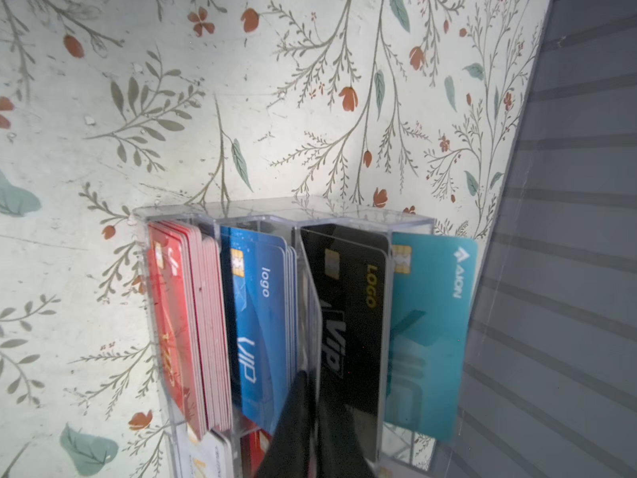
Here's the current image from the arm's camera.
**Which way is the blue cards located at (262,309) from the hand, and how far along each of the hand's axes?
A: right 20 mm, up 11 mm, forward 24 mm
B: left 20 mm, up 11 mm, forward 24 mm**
B

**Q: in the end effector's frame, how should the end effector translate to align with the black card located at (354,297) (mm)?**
Right 16 mm, up 20 mm

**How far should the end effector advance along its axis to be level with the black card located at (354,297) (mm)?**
20 mm

